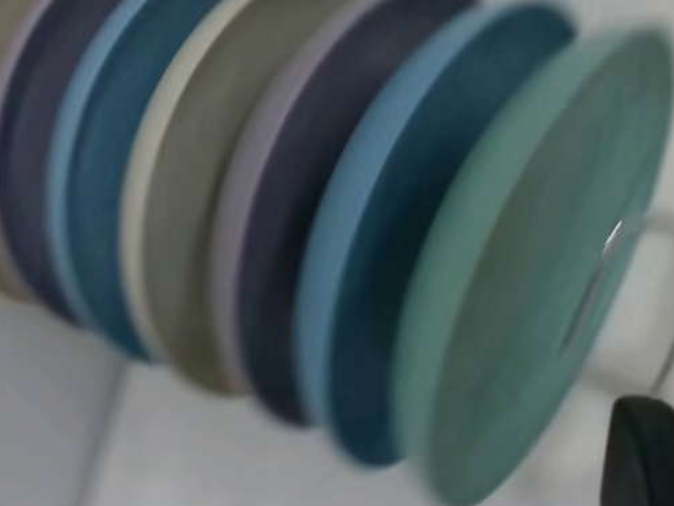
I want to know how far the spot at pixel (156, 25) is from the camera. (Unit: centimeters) Somewhere near 29 cm.
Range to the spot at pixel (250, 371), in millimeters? Roughly 276 mm from the viewpoint.
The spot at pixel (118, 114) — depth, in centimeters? Estimated at 29 cm.
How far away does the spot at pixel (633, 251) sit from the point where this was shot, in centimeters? Looks like 38 cm.
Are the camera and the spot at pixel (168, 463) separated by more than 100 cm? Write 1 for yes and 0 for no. 0
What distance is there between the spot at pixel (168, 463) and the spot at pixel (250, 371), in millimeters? About 265 mm apart.
